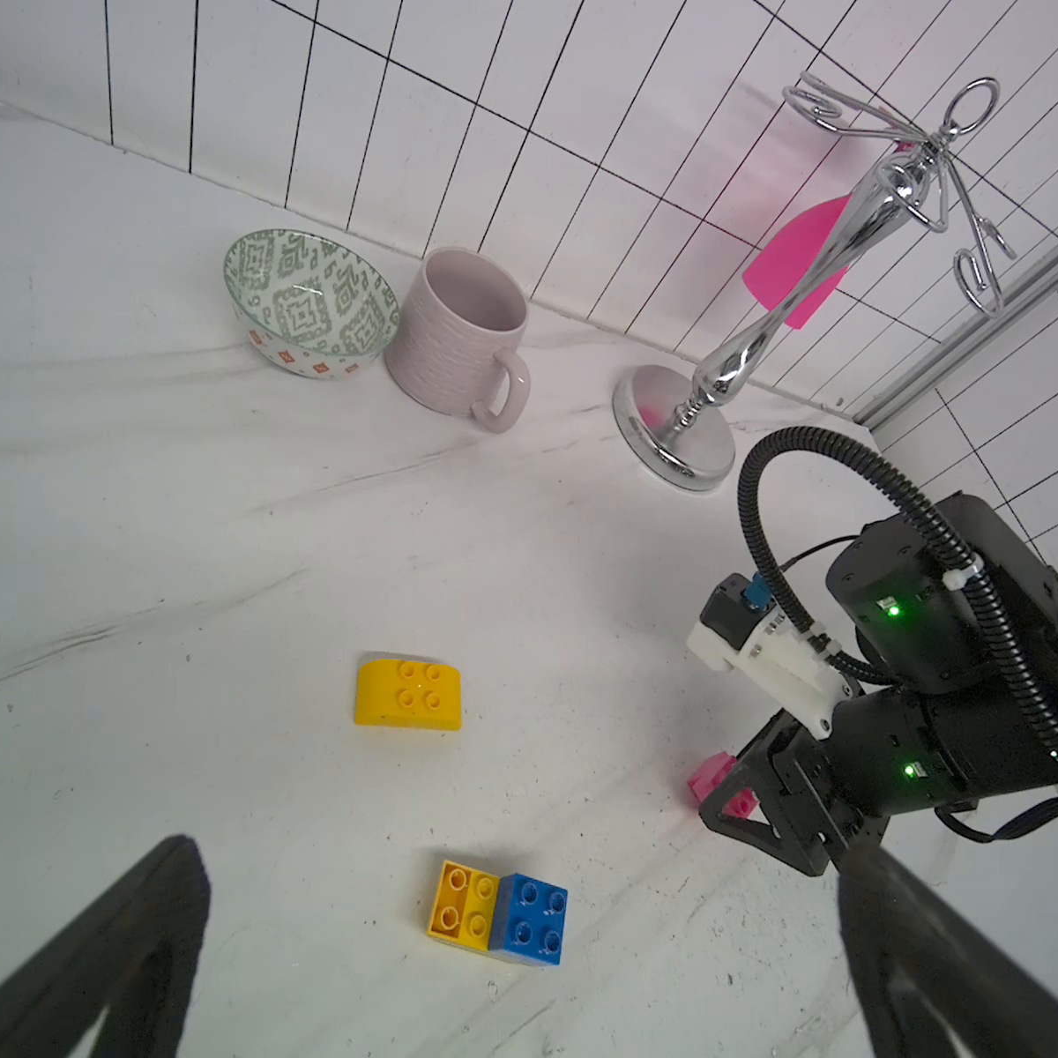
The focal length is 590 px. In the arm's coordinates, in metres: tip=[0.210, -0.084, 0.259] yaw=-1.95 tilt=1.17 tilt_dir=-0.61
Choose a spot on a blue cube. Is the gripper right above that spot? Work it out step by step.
Blue cube: at (528, 920)
Where the gripper would land: (267, 959)
Gap right in the picture: about 0.116 m
Gap up in the picture: about 0.017 m
Picture right, in the arm's axes = (cos(yaw), sin(yaw)) = (cos(-1.95), sin(-1.95)) = (-0.370, -0.929)
Picture up, in the arm's axes = (-sin(yaw), cos(yaw)) = (0.929, -0.370)
Move = gap right * picture right + gap up * picture up = 0.116 * (-0.370, -0.929) + 0.017 * (0.929, -0.370) = (-0.027, -0.114) m
Goal = tip + move = (0.210, -0.084) + (-0.027, -0.114) = (0.183, -0.198) m
Length of the move = sqrt((-0.027)^2 + (-0.114)^2) = 0.117 m
Lined up (within 0.02 m)? 0.117 >= 0.02, so no
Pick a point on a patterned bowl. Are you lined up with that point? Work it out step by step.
Patterned bowl: at (311, 299)
Where the gripper would land: (267, 959)
Gap right in the picture: about -0.070 m (as if seen from straight overhead; perspective puts the point's pixel right of the landing spot)
Gap up in the picture: about 0.380 m
Picture right, in the arm's axes = (cos(yaw), sin(yaw)) = (cos(-1.95), sin(-1.95)) = (-0.370, -0.929)
Picture up, in the arm's axes = (-sin(yaw), cos(yaw)) = (0.929, -0.370)
Move = gap right * picture right + gap up * picture up = -0.070 * (-0.370, -0.929) + 0.380 * (0.929, -0.370) = (0.379, -0.076) m
Goal = tip + move = (0.210, -0.084) + (0.379, -0.076) = (0.589, -0.160) m
Length of the move = sqrt(0.379^2 + (-0.076)^2) = 0.387 m
Lined up (within 0.02 m)? 0.387 >= 0.02, so no
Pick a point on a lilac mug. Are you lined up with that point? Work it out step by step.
Lilac mug: at (452, 354)
Where the gripper would land: (267, 959)
Gap right in the picture: about 0.034 m
Gap up in the picture: about 0.349 m
Picture right, in the arm's axes = (cos(yaw), sin(yaw)) = (cos(-1.95), sin(-1.95)) = (-0.370, -0.929)
Picture up, in the arm's axes = (-sin(yaw), cos(yaw)) = (0.929, -0.370)
Move = gap right * picture right + gap up * picture up = 0.034 * (-0.370, -0.929) + 0.349 * (0.929, -0.370) = (0.312, -0.161) m
Goal = tip + move = (0.210, -0.084) + (0.312, -0.161) = (0.522, -0.245) m
Length of the move = sqrt(0.312^2 + (-0.161)^2) = 0.351 m
Lined up (within 0.02 m)? 0.351 >= 0.02, so no
